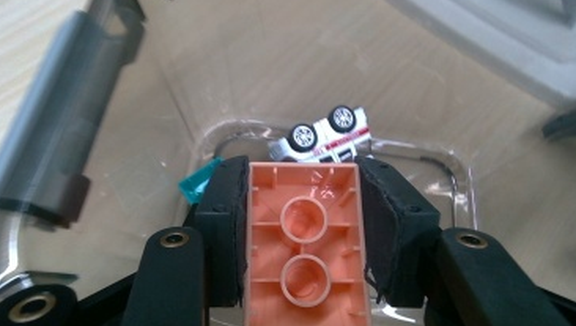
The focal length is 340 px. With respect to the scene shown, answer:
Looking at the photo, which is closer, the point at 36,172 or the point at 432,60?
the point at 36,172

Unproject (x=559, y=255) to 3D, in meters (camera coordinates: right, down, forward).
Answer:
(0.181, 0.062, 0.234)

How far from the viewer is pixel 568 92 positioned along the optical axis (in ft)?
0.923

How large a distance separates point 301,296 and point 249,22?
0.866 ft

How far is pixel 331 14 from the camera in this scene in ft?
1.007

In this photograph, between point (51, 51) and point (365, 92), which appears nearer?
point (51, 51)

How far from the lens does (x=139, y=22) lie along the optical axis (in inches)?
5.79

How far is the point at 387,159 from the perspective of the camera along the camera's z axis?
25.0cm

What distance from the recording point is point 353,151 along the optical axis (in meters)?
0.209

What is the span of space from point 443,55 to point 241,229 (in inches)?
10.90

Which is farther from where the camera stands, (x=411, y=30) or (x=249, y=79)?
(x=411, y=30)

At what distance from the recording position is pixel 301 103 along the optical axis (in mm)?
267

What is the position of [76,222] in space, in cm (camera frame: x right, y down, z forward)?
(-7.4, 2.1, 11.5)

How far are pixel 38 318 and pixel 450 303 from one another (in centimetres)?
7.3

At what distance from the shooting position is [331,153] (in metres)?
0.205

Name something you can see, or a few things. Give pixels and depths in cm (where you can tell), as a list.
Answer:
- teal brick [199,186]
- orange brick [304,255]: 8.8 cm
- white toy car [324,134]: 20.5 cm

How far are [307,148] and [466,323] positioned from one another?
148 mm

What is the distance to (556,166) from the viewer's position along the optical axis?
0.860ft
